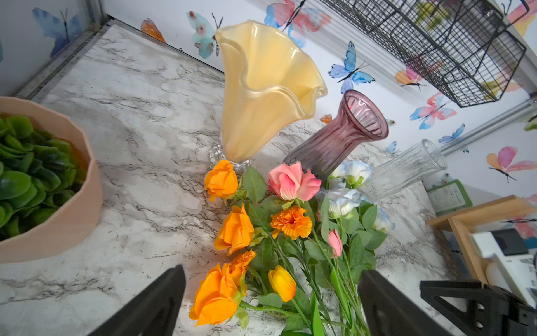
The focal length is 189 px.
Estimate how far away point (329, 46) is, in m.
0.48
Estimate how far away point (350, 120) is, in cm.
29.4
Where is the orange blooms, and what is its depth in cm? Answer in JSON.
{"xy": [235, 229], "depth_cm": 29.5}
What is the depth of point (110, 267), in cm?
24.9
